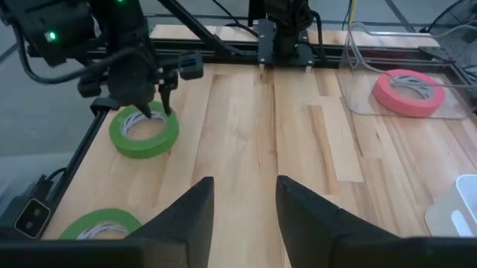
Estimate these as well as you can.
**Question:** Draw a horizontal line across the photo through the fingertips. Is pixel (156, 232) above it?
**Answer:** no

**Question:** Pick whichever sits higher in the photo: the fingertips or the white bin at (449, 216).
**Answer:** the fingertips

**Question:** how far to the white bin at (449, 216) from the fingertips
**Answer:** about 34.9 centimeters

